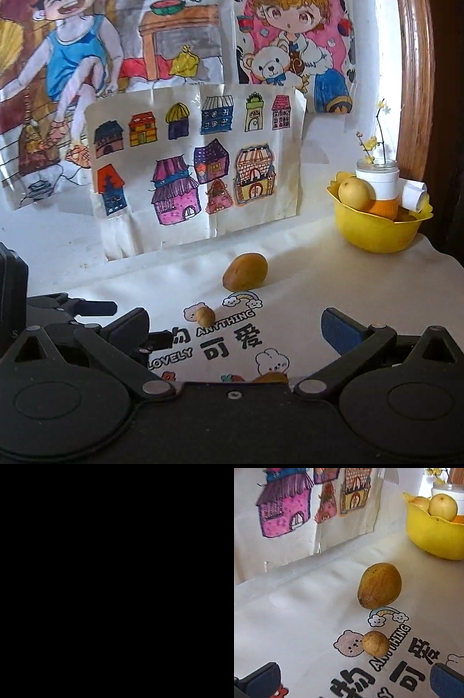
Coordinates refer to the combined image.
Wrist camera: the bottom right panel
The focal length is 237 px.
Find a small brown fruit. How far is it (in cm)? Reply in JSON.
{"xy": [375, 647], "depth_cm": 23.6}
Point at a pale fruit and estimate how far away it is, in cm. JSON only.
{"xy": [443, 506], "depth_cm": 37.9}
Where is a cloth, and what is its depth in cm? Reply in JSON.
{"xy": [296, 610], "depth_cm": 28.3}
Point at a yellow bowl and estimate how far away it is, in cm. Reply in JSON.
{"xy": [446, 538], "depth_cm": 42.8}
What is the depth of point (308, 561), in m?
0.343
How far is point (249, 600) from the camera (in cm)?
27.4
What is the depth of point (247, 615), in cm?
25.7
